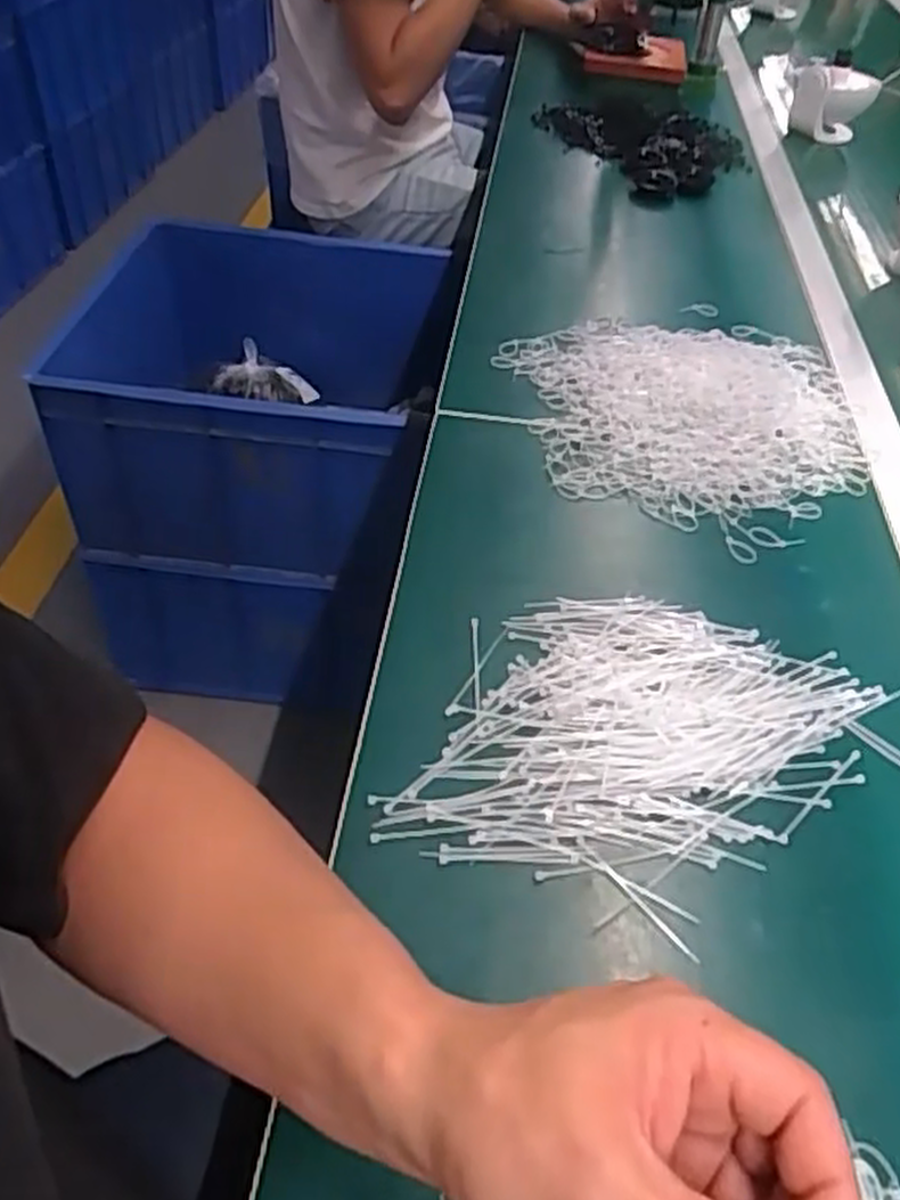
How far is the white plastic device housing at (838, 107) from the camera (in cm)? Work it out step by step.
Endpoints: (790, 89), (881, 89)
True size ≈ 13.0 cm
Size in the image = 881 - 790 = 91 px
Focal length ≈ 900 px
Depth = focal length * true size / size in the image = 900 * 13.0 / 91 = 128.6 cm
